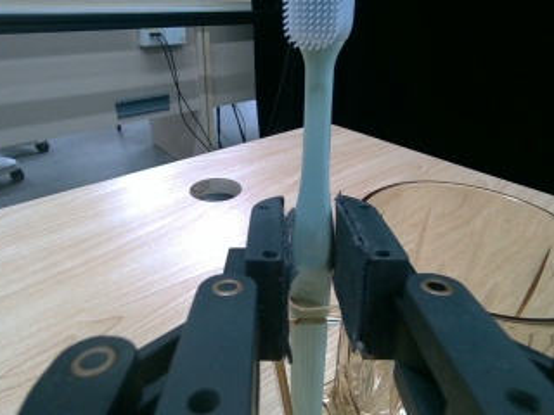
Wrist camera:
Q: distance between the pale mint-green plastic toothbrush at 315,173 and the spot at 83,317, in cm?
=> 18.8 cm
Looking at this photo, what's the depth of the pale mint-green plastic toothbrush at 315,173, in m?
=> 0.095 m
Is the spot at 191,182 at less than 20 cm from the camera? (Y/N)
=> N
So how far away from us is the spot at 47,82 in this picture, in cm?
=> 115.6 cm
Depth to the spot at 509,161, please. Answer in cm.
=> 86.3 cm
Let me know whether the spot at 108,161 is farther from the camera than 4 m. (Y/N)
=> N
